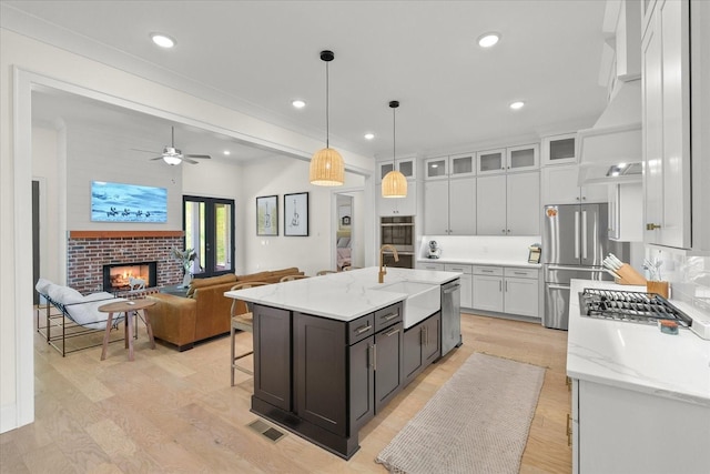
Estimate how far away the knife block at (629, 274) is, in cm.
277.5
